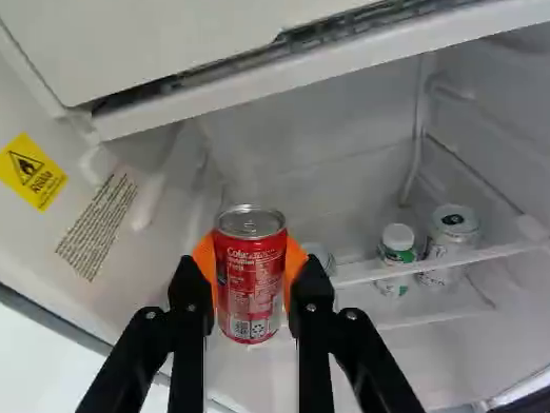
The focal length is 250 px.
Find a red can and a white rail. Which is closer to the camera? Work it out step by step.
Red can: pixel (251, 277), depth ≈ 17.6 cm
White rail: pixel (495, 251), depth ≈ 27.7 cm
Comparison: 17.6 < 27.7
Closer: red can
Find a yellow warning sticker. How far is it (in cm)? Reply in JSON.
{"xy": [27, 170], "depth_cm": 13.0}
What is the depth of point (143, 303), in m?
0.197
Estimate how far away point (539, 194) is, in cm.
26.8
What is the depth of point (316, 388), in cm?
9.1
